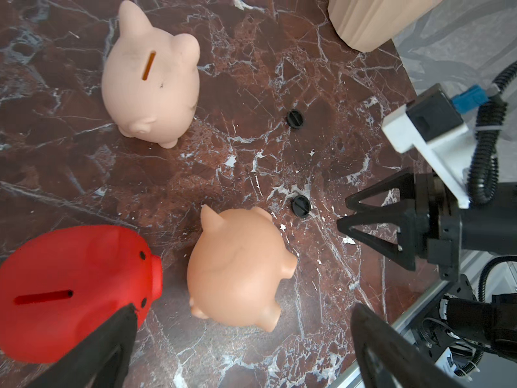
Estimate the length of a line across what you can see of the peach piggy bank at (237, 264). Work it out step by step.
Physical size: about 10.3 cm
Edges: (191, 254), (290, 277)
Apparent size = sqrt((290 - 191)^2 + (277 - 254)^2) = 102 px
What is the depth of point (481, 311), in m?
0.359
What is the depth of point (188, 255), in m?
0.281
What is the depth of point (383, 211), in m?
0.211
